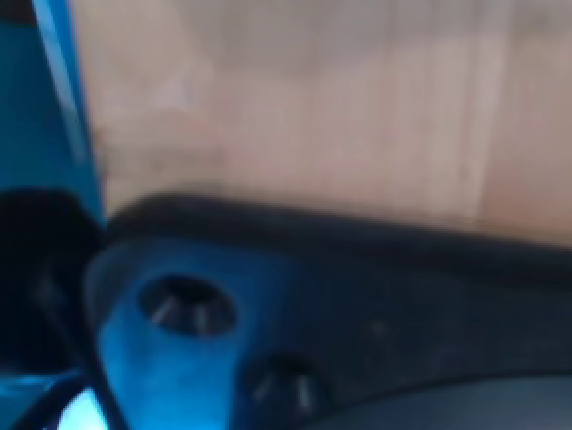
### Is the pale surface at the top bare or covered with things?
Mostly bare

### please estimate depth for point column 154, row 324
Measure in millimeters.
145 mm

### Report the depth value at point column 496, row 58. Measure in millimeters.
114 mm

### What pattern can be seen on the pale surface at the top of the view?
It has faint streaks running up and down, like wood grain.

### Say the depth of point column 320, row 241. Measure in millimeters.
132 mm

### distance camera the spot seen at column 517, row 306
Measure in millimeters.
131 mm

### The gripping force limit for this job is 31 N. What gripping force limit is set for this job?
The gripping force limit is 31 N.

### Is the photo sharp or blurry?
Blurry

